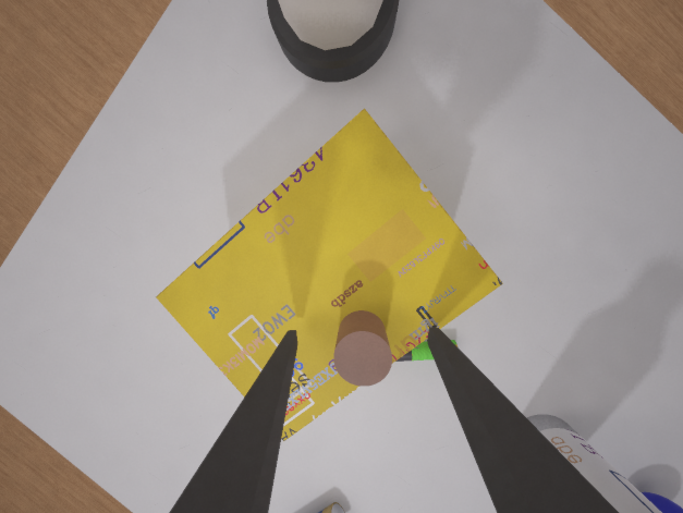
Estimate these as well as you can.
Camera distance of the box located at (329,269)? 12.4 cm
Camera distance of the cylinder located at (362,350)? 10.2 cm
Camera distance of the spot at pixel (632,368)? 20.7 cm
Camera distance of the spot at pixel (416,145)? 19.7 cm
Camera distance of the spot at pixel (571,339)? 20.7 cm
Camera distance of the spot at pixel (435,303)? 12.3 cm
